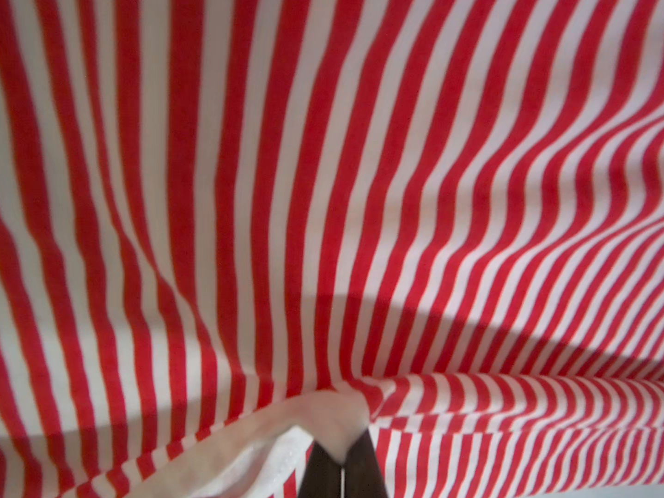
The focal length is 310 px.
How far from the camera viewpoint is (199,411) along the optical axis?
0.378 ft

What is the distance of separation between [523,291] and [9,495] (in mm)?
203

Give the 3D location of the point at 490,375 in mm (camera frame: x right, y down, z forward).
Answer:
(63, 47, 119)

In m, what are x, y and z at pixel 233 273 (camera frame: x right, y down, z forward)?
(-0.029, 0.007, 0.094)

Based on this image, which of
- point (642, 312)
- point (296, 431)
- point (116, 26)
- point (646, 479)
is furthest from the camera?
point (646, 479)

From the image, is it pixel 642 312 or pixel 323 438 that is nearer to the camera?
pixel 323 438

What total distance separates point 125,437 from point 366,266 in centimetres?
10.8

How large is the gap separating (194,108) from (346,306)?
0.068 meters

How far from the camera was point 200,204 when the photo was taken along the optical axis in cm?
8.4

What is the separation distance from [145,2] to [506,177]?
0.092 m

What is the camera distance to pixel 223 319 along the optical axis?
10.0cm

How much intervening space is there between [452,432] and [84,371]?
5.34 inches

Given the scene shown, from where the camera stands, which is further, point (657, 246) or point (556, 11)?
point (657, 246)

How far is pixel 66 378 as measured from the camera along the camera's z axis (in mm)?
102

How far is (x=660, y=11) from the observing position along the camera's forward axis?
6.9cm

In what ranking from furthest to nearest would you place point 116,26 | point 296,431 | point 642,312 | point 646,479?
1. point 646,479
2. point 642,312
3. point 296,431
4. point 116,26

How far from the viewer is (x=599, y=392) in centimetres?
12.9

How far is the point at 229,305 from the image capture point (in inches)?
3.88

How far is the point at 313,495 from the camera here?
63 mm

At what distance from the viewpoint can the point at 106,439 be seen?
115 millimetres

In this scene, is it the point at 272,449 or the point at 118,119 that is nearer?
the point at 118,119

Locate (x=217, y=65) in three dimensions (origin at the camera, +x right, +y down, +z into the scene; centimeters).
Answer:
(-2.6, -3.8, 7.2)

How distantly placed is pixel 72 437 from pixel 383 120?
0.147m
